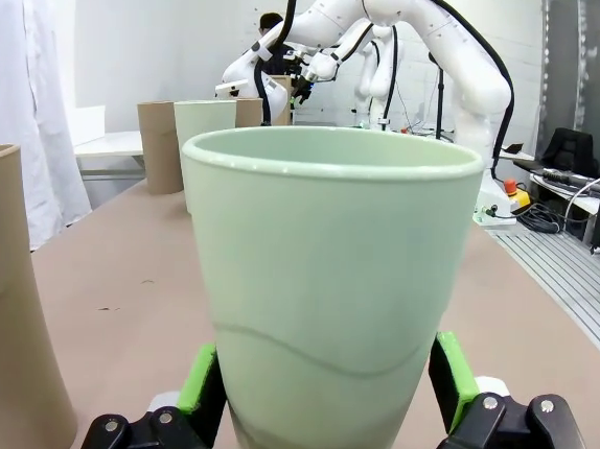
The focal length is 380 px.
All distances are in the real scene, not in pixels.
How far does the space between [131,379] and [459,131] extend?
932 millimetres

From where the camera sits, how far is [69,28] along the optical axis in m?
1.515

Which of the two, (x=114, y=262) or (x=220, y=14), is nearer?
(x=114, y=262)

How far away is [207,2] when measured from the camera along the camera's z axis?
295.6cm

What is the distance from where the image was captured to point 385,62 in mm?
2035

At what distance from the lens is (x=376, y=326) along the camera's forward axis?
0.072 m

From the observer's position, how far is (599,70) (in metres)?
2.466

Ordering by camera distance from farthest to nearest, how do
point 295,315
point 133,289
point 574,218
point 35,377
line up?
1. point 574,218
2. point 133,289
3. point 35,377
4. point 295,315

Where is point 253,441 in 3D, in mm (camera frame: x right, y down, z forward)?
(-13, 63, 97)

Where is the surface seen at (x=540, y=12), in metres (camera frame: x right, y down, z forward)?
(2.625, -2.322, 3.062)

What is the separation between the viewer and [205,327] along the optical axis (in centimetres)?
28.1

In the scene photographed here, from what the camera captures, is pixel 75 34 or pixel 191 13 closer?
pixel 75 34

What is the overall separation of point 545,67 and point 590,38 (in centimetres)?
76.6

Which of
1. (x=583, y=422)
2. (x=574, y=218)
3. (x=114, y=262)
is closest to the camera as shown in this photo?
(x=583, y=422)

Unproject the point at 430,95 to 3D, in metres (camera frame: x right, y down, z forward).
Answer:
(1.148, -1.139, 3.085)

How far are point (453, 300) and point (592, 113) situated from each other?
11.877ft

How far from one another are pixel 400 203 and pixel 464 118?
95.6 centimetres

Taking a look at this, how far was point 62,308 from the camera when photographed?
11.24 inches

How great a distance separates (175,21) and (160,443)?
3417 mm

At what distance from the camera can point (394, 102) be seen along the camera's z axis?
306.4 cm

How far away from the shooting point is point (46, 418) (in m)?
0.142

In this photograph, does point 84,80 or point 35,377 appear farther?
point 84,80
